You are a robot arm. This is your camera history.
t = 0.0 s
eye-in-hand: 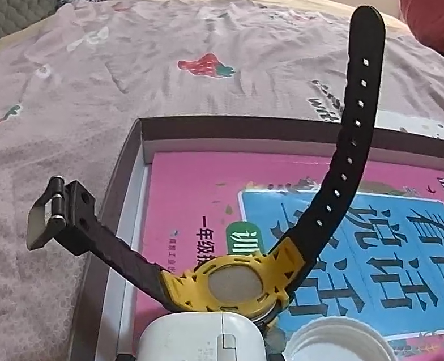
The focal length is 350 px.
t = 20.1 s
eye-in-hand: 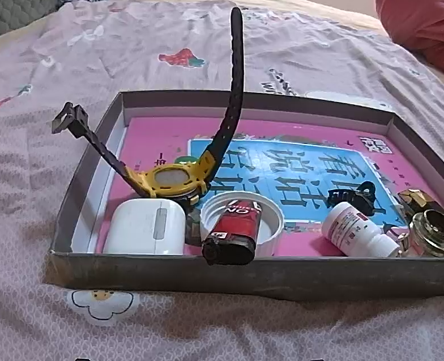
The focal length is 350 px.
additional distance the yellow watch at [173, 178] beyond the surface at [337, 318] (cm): 5
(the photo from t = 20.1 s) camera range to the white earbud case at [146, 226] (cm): 19
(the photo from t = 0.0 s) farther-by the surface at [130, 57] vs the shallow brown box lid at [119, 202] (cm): 27
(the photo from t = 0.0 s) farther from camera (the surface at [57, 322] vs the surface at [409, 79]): surface at [409, 79]
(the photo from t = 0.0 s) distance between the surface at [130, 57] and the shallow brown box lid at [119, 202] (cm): 33
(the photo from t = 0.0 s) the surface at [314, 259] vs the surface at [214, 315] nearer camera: surface at [214, 315]
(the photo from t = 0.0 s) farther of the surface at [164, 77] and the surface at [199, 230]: surface at [164, 77]
